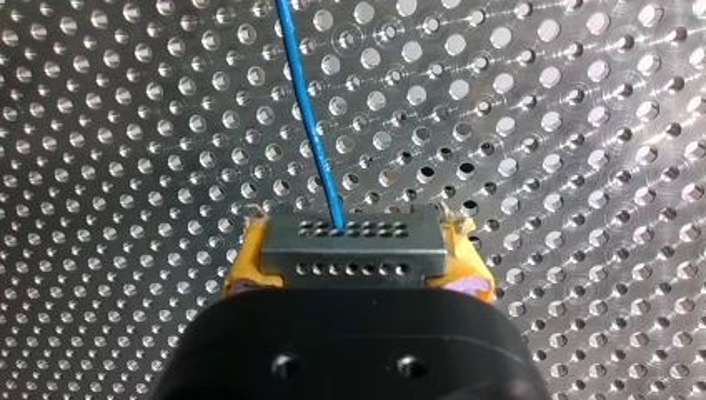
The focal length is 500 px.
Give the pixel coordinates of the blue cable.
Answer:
(310, 115)

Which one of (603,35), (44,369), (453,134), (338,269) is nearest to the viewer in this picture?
(338,269)

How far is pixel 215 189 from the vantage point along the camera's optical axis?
289 millimetres

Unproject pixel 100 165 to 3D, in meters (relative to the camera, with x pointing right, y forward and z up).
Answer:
(-0.148, 0.297, 0.024)

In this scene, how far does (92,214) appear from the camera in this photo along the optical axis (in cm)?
31.2

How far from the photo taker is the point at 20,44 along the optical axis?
0.278 metres

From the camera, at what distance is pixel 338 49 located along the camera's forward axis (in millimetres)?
242

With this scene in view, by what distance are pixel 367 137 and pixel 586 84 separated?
0.104m

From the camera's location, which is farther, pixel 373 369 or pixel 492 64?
pixel 492 64

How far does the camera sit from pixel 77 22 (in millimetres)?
266

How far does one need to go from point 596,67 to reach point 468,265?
14.6cm

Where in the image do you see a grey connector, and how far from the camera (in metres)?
(347, 242), 0.120 metres

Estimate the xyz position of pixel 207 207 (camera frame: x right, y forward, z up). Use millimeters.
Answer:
(-85, 294, 0)

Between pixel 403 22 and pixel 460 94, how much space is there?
0.139 ft

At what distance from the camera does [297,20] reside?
0.790 feet

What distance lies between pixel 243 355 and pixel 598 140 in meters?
0.211

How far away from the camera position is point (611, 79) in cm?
22.1

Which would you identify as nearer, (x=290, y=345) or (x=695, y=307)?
(x=290, y=345)

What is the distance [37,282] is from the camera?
1.134 ft
